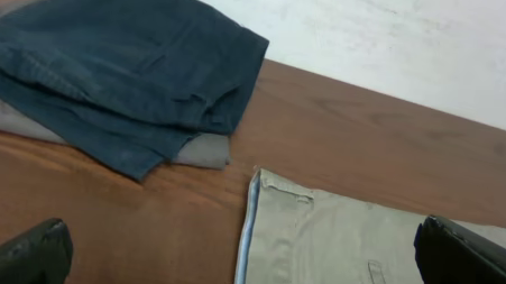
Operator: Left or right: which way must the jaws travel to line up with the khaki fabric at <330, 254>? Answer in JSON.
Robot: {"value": "right"}
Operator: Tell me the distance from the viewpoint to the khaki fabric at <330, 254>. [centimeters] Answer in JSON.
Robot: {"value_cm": 31.4}
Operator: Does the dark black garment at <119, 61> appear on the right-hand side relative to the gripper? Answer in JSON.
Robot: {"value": false}
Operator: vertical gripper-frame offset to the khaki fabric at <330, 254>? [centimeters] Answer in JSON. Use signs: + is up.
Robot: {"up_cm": -18.0}
